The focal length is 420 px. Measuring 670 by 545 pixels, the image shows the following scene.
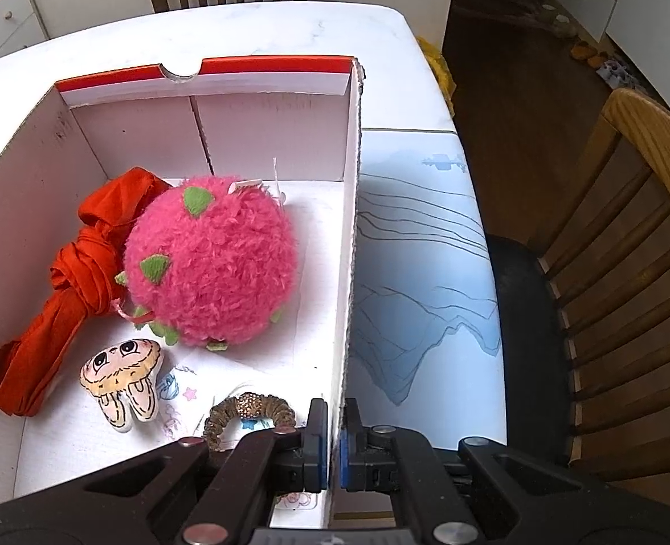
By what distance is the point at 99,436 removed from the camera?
0.197m

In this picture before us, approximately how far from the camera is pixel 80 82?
0.210m

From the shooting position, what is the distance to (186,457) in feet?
0.252

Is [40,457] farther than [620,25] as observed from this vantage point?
No

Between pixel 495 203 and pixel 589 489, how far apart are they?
1.293 meters

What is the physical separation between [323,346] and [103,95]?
20.0 centimetres

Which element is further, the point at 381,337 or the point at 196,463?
the point at 381,337

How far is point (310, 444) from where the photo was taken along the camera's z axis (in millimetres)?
96

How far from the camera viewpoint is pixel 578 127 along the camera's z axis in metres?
1.481

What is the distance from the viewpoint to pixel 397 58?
1.278ft

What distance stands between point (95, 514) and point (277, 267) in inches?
5.94

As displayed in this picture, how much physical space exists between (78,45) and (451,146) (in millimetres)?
503

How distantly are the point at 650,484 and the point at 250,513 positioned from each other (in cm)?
118.8

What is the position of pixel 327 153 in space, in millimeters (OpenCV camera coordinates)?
(-5, -76, 263)

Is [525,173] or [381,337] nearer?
[381,337]

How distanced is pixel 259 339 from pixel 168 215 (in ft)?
0.275

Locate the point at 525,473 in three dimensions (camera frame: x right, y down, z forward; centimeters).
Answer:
(3.9, 4.0, 7.3)

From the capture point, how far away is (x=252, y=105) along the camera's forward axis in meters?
0.233

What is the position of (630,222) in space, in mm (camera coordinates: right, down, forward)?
(978, -184, 1155)

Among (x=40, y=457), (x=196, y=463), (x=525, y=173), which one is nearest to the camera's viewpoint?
(x=196, y=463)

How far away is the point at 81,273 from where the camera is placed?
8.18 inches

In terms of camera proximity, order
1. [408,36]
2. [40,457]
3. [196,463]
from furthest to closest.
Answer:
[408,36], [40,457], [196,463]

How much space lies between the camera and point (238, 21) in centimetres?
43.4
